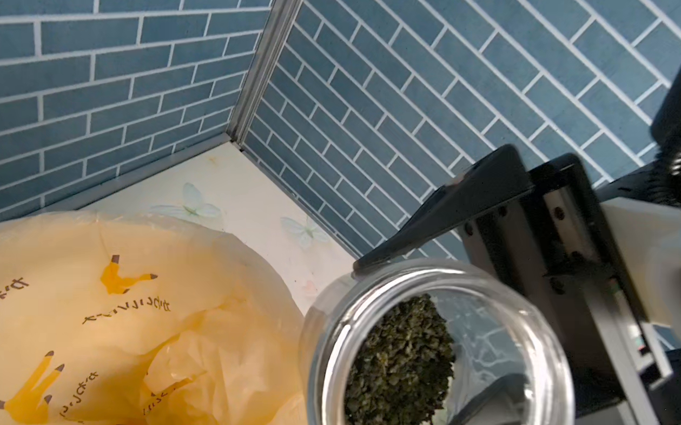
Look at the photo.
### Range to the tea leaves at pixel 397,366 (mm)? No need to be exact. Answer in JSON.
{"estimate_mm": 156}

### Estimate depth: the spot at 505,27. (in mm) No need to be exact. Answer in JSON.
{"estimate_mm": 596}

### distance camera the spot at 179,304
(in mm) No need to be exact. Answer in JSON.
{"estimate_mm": 282}

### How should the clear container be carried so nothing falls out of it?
Keep it upright with a steady, gentle grip, since its top is open.

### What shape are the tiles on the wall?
Rectangular, like bricks

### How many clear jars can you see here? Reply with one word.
One

